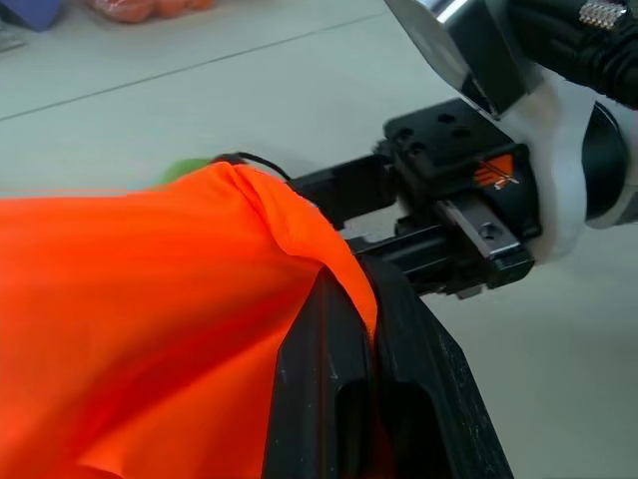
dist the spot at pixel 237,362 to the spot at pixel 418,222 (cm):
8
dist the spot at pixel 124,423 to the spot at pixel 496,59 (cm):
12
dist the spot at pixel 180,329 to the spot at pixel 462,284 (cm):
8
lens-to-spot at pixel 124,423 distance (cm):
9
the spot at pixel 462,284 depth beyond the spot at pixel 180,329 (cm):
3
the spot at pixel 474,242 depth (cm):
11
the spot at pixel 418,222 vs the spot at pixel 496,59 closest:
spot at pixel 496,59
